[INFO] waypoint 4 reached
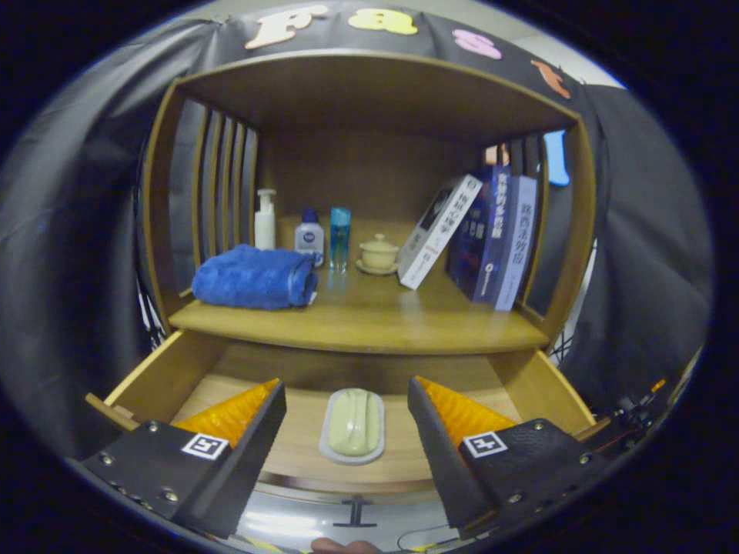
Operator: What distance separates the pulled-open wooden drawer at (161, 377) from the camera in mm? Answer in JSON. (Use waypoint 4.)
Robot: {"result_mm": 197}
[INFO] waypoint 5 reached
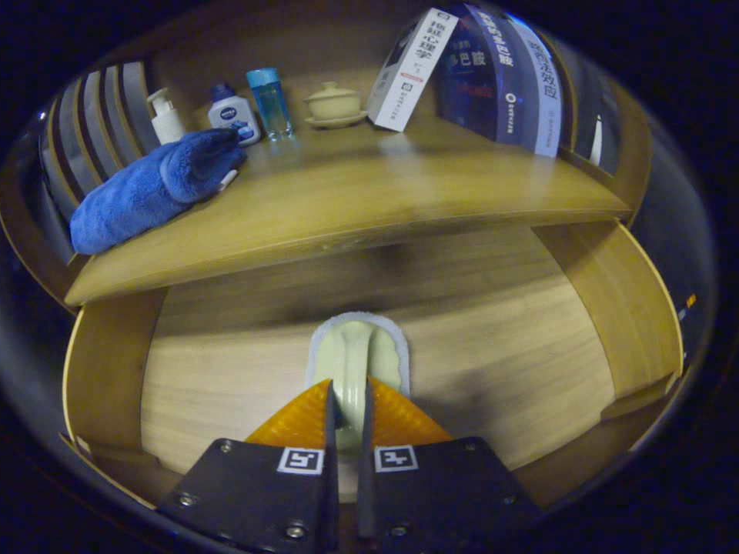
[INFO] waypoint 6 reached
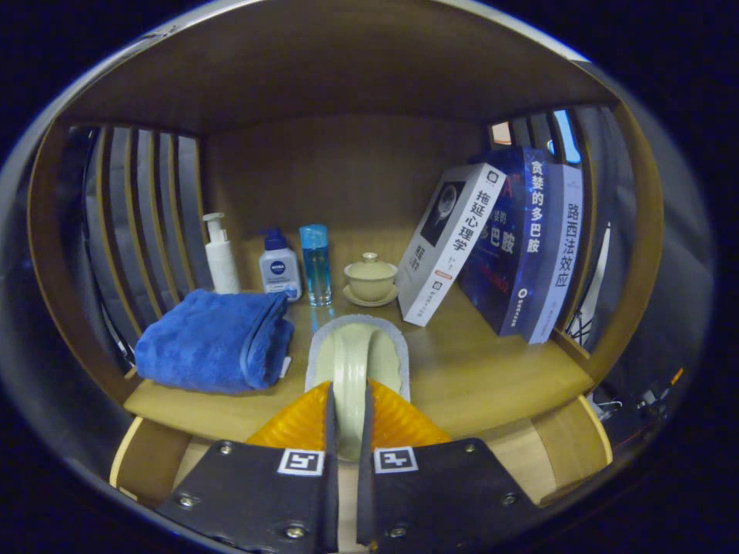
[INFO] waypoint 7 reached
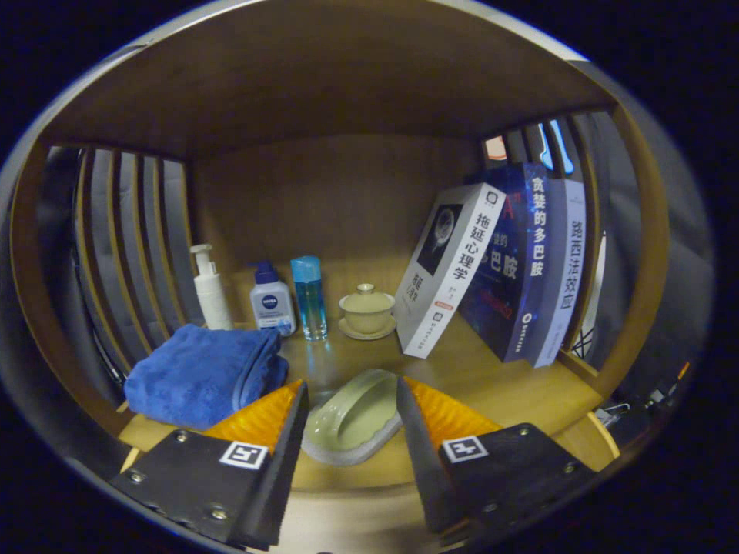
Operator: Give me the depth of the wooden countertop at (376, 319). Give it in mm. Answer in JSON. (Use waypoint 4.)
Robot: {"result_mm": 326}
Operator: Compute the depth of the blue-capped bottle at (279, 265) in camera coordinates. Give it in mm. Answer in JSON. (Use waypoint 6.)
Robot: {"result_mm": 372}
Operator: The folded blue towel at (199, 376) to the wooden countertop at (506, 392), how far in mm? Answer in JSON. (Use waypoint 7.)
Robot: {"result_mm": 315}
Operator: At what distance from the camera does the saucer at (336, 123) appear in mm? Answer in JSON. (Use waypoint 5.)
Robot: {"result_mm": 259}
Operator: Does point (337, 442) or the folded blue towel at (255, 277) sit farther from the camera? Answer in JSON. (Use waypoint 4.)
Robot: {"result": "folded blue towel at (255, 277)"}
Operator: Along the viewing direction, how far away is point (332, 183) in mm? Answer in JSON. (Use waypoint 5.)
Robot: {"result_mm": 153}
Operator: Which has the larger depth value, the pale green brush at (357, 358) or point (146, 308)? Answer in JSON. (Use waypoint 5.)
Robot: {"result": "point (146, 308)"}
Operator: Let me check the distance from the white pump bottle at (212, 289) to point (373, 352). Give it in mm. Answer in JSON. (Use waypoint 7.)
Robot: {"result_mm": 257}
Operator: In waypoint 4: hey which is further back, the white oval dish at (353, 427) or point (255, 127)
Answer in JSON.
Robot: {"result": "point (255, 127)"}
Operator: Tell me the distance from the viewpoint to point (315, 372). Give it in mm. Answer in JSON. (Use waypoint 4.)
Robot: {"result_mm": 347}
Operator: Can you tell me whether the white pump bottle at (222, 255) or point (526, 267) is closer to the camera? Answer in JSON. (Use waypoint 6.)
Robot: {"result": "point (526, 267)"}
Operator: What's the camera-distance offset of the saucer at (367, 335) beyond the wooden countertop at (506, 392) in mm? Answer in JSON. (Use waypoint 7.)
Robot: {"result_mm": 128}
